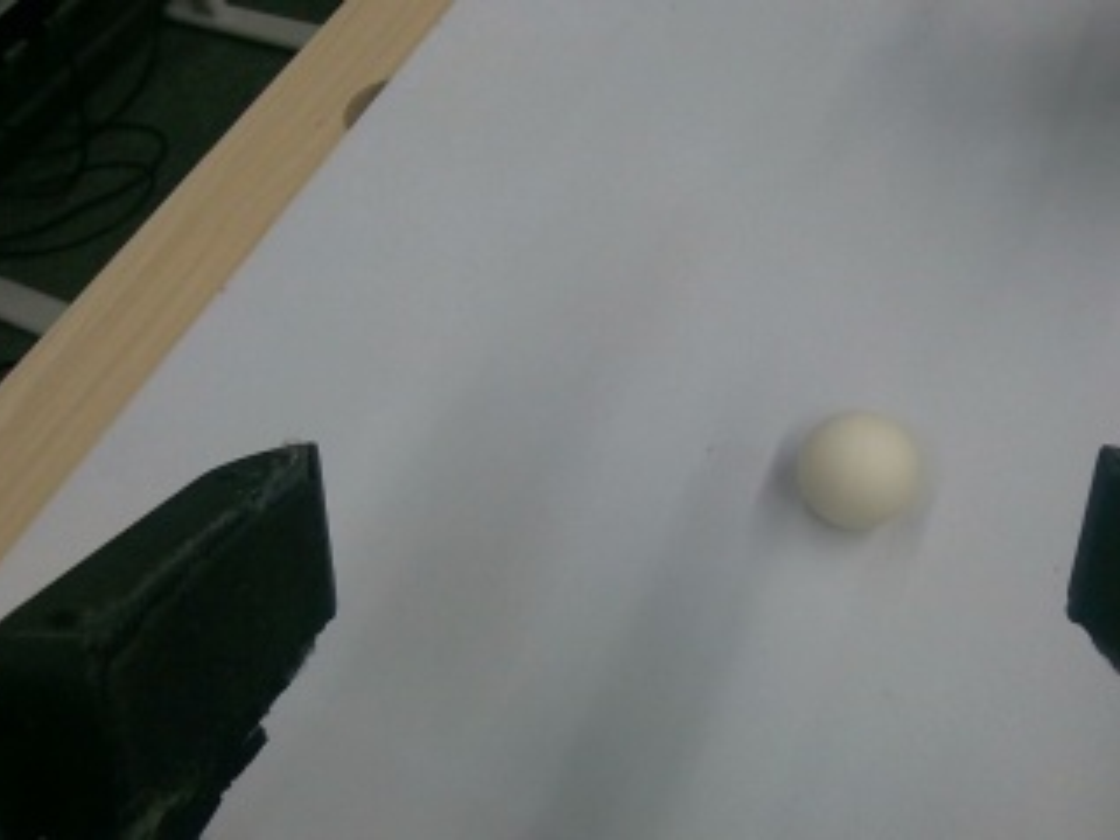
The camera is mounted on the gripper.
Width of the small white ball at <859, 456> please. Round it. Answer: 4 centimeters
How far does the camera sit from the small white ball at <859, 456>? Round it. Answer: Estimated at 25 centimeters.
